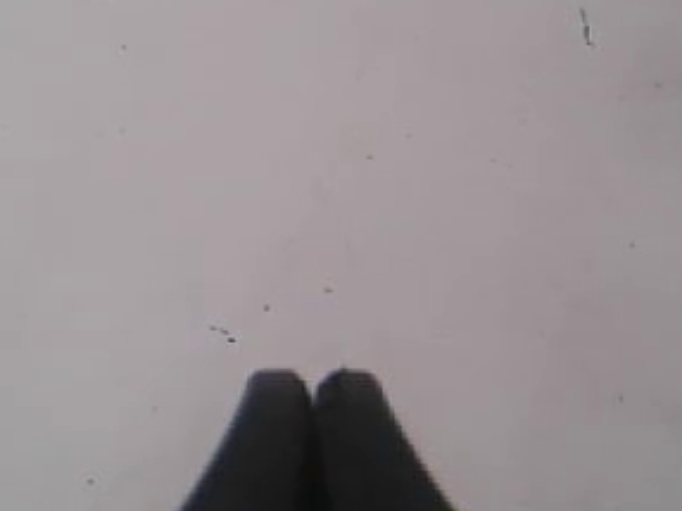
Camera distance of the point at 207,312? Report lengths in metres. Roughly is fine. approximately 0.34 m
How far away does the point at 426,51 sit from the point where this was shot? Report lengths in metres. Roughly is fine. approximately 0.46 m
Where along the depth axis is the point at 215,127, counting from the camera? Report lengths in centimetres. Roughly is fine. approximately 41 cm
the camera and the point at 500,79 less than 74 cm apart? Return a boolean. true
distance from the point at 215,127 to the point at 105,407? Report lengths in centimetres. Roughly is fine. approximately 13 cm
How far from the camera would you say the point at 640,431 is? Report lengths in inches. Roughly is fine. approximately 13 in
